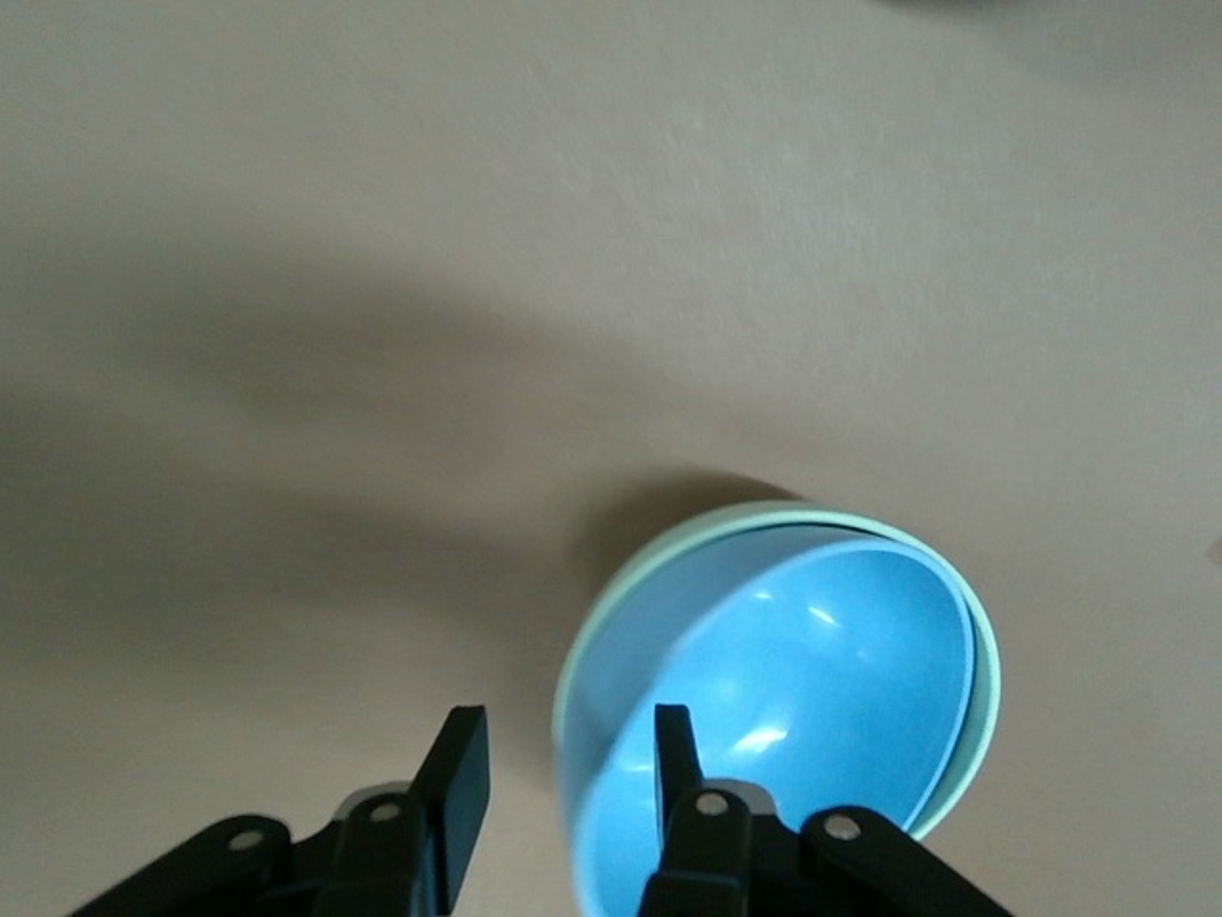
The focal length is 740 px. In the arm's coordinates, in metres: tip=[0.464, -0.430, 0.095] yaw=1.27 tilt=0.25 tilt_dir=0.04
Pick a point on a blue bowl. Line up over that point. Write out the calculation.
Blue bowl: at (816, 648)
Where the gripper would land: (565, 634)
Offset right in the image ≈ 0.085 m
Offset up in the image ≈ -0.029 m
Image right, in the arm's axes = (cos(yaw), sin(yaw)) = (cos(1.27), sin(1.27)) = (0.296, 0.955)
Image up, in the arm's axes = (-sin(yaw), cos(yaw)) = (-0.955, 0.296)
Move = offset right × image right + offset up × image up = 0.085 × (0.296, 0.955) + (-0.029) × (-0.955, 0.296) = (0.053, 0.073) m
Goal = tip + move = (0.464, -0.430) + (0.053, 0.073) = (0.517, -0.357) m
Distance to move = √(0.053² + 0.073²) = 0.090 m
Lined up to begin with (within 0.02 m)? 0.090 ≥ 0.02, so no
